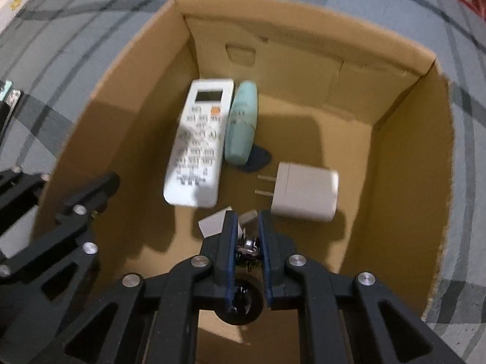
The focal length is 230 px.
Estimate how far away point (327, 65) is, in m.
0.17
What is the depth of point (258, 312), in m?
0.13
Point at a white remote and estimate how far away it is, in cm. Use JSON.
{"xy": [191, 182], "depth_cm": 18.0}
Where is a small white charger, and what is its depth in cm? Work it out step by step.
Position in the image: (305, 192)
Edge pixels: (293, 217), (301, 164)
Size in the image = sqrt((301 - 293)^2 + (217 - 164)^2) = 54 px
Physical size ≈ 4.1 cm
Distance from the camera = focal length * physical size / size in the image = 230 * 4.1 / 54 = 17.5 cm
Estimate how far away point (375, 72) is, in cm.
14.9
